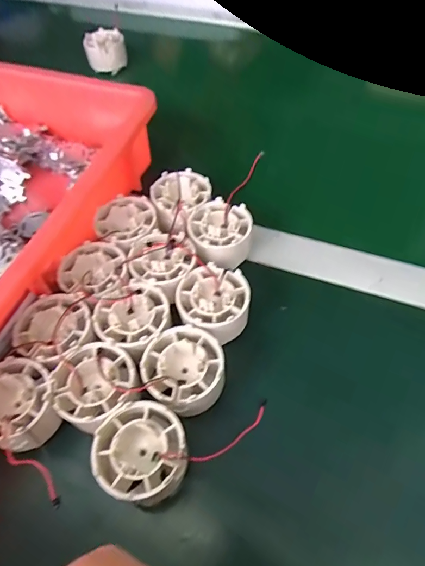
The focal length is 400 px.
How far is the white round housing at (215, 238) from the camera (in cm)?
33.3
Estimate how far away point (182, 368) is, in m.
0.246
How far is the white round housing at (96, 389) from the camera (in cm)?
25.9
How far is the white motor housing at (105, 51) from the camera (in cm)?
53.2
